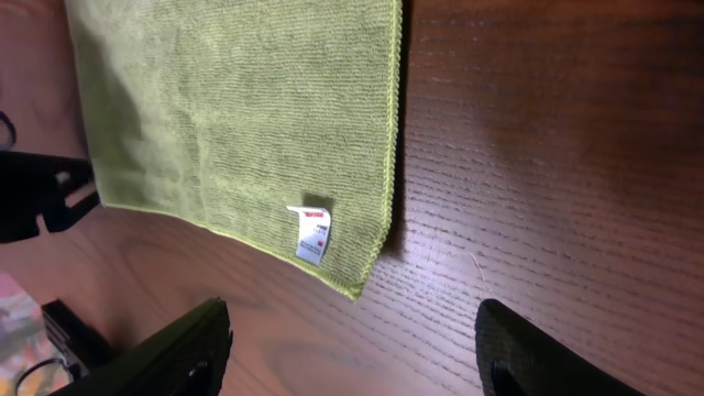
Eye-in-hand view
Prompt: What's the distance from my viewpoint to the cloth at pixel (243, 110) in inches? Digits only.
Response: 8.3

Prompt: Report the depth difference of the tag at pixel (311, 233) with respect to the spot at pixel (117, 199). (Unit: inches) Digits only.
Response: -5.0

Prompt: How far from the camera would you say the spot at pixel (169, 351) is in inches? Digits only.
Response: 2.6

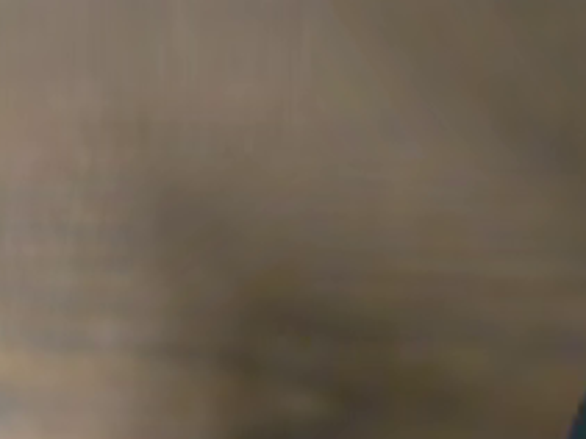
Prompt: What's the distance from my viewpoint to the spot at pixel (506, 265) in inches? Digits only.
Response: 9.2

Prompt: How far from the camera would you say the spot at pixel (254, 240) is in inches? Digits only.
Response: 9.2

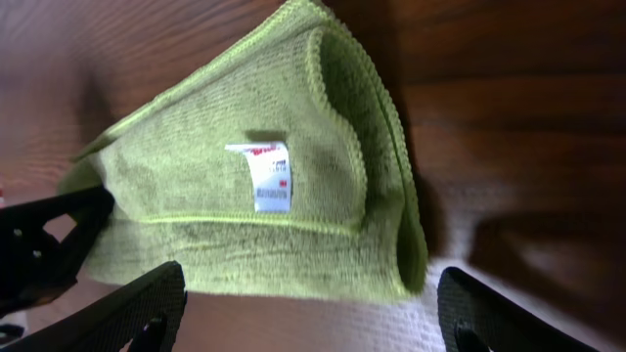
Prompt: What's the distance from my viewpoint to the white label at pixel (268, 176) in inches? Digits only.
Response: 5.2

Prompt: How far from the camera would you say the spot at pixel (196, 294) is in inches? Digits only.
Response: 8.5

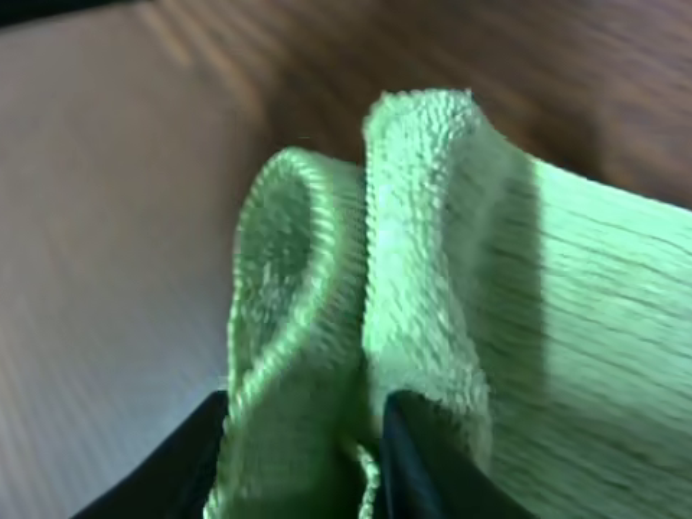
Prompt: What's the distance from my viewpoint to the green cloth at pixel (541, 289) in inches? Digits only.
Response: 5.6

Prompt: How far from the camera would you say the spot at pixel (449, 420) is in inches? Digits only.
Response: 3.6

